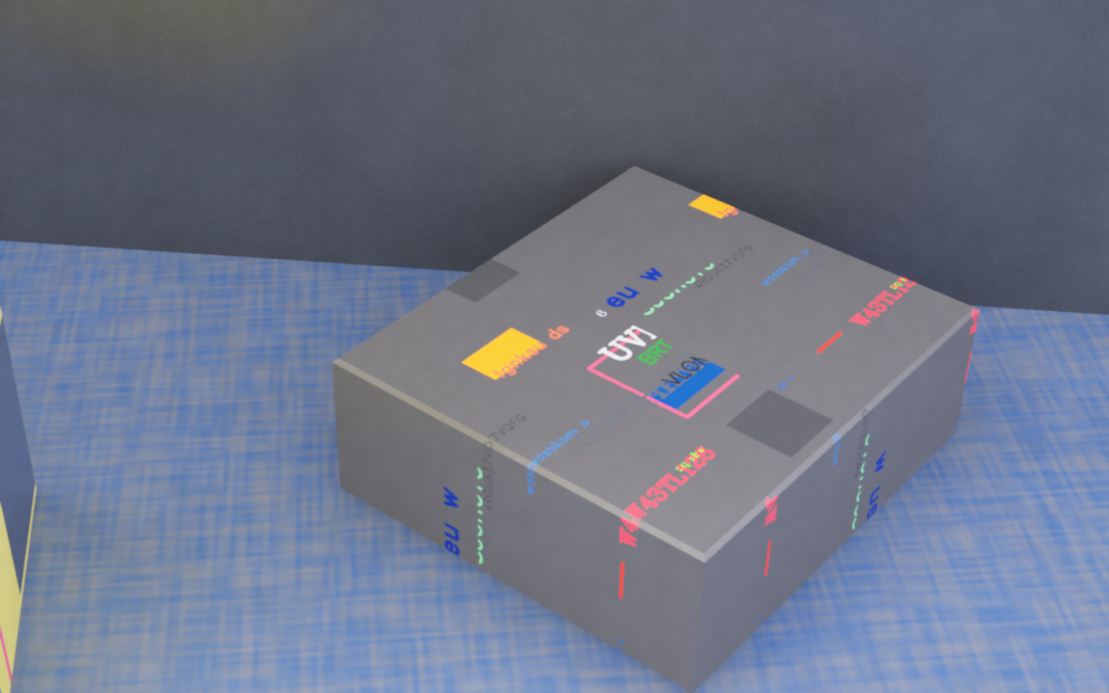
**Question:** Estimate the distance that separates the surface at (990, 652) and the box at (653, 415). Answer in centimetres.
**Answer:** Approximately 6.7 centimeters.

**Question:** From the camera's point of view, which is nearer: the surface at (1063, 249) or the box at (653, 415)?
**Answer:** The box at (653, 415).

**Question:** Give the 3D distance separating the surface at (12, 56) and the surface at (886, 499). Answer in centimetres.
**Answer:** Approximately 19.2 centimeters.

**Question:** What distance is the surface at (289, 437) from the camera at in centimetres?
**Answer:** Approximately 33.8 centimeters.

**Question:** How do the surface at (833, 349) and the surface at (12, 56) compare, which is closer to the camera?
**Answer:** The surface at (833, 349).

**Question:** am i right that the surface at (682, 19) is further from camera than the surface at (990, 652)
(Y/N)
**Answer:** Y.

